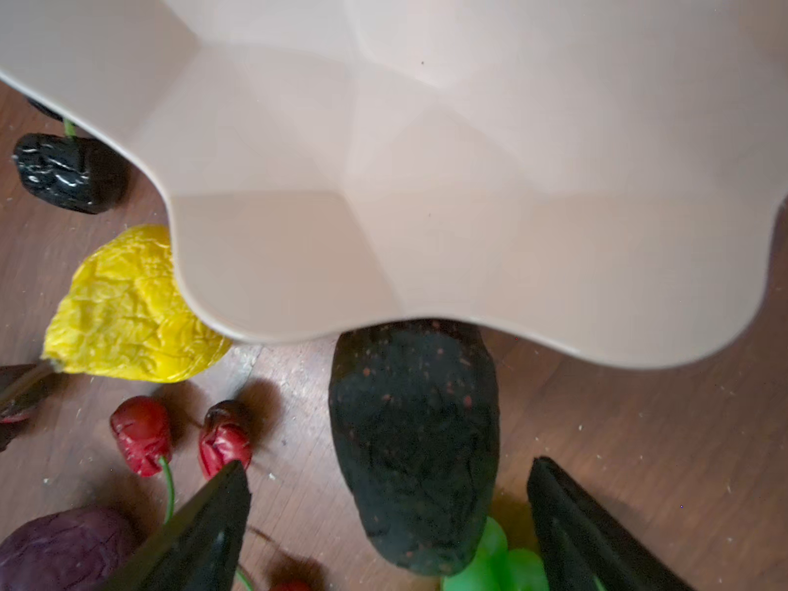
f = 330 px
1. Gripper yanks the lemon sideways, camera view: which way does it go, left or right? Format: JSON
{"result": "right"}
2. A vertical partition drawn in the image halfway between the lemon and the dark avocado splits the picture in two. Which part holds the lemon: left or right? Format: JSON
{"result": "left"}
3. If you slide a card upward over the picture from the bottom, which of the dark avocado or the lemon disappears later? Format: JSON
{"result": "the lemon"}
